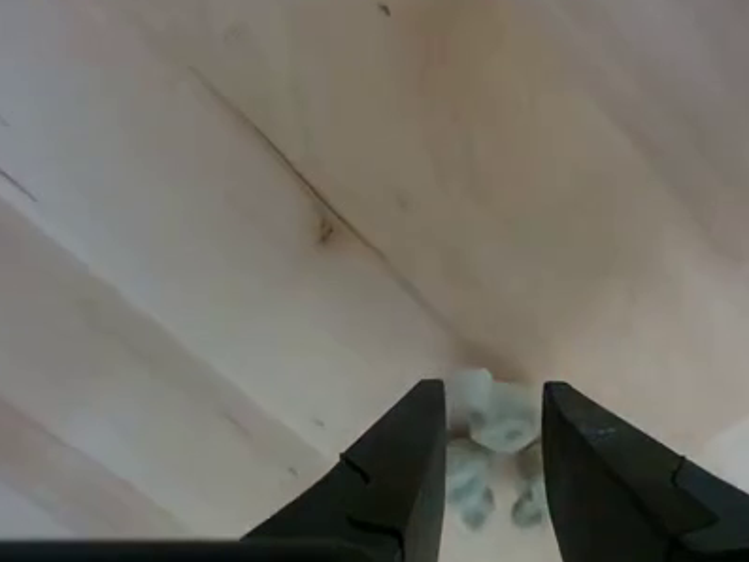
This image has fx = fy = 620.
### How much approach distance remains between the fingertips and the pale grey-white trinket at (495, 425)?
1.2 centimetres

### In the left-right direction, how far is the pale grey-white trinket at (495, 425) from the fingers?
Left by 0.1 centimetres

